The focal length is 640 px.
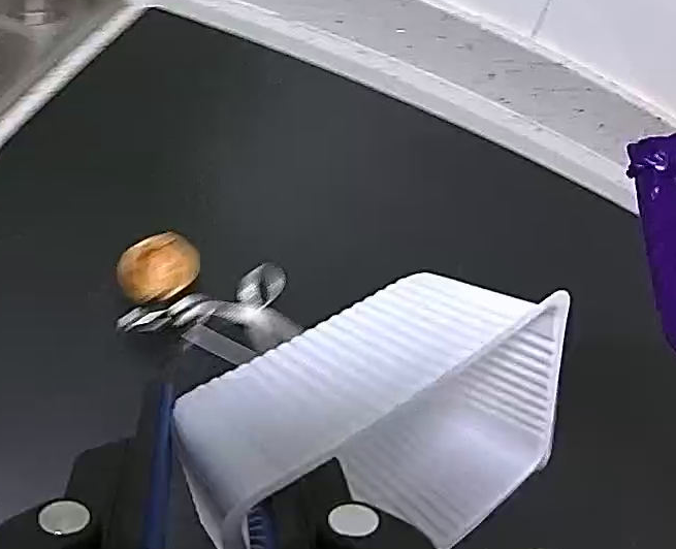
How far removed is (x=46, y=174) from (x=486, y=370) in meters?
0.289

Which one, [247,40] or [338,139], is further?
[247,40]

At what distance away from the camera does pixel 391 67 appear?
0.483 meters

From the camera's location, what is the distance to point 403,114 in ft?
1.477

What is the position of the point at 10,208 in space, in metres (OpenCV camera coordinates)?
(-0.177, -0.035, 0.311)

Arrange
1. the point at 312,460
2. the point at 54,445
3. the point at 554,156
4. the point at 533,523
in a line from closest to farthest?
the point at 312,460 → the point at 54,445 → the point at 533,523 → the point at 554,156

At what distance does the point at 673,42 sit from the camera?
414 mm

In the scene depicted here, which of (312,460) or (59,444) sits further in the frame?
(59,444)

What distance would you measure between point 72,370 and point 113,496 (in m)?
0.206

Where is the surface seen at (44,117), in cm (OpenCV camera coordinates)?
(-18.0, -9.9, 35.6)

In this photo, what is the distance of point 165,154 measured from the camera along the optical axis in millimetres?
365

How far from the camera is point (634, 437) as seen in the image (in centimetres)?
34.3

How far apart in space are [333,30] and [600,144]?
0.238 metres

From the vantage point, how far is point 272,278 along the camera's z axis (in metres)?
0.333

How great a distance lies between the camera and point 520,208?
0.426 metres

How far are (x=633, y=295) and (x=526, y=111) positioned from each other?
17.1cm

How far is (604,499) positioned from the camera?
0.313 metres

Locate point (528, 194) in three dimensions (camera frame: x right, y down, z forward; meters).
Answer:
(0.138, -0.055, 0.439)

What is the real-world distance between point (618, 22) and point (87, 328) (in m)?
0.420

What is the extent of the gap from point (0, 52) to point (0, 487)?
1.065ft

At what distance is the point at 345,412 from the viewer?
107 millimetres

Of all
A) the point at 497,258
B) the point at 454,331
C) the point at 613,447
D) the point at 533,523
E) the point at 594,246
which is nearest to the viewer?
the point at 454,331
